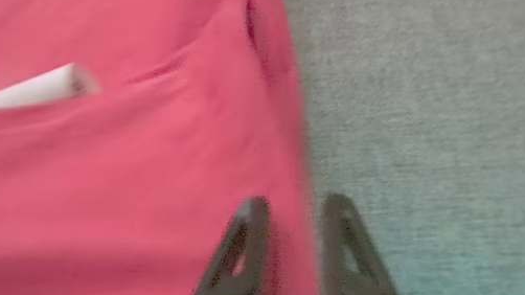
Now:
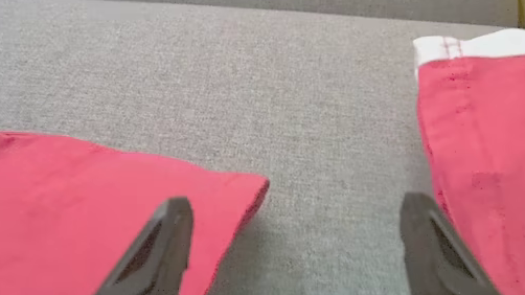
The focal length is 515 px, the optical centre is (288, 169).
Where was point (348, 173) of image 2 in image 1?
out of view
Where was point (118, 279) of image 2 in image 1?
on the gripper
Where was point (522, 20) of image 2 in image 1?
out of view
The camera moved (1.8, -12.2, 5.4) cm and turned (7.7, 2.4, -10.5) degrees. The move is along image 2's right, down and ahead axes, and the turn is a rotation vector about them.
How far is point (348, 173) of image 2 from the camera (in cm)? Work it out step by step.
Match in image 1: out of view, so can't triangulate
Depth by eye ≈ 20.0 cm
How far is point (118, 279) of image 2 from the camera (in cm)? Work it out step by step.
Match in image 1: it moves with the camera, so can't triangulate
Depth by eye ≈ 8.4 cm
